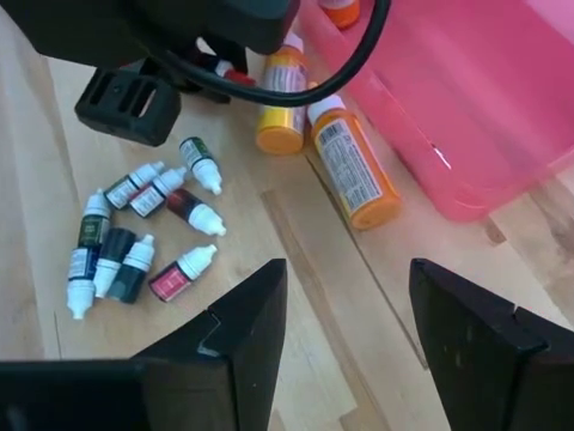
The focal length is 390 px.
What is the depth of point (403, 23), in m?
0.330
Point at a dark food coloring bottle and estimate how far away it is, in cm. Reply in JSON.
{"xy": [173, 279], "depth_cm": 25.1}
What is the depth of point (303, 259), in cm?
26.2
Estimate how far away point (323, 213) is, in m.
0.273
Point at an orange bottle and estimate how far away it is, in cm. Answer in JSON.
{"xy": [371, 199], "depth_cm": 23.6}
